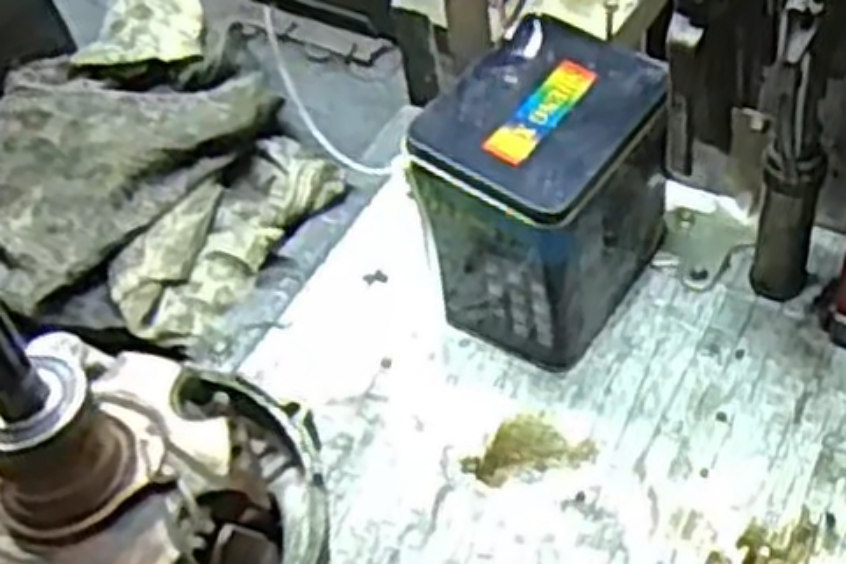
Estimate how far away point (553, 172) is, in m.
0.62
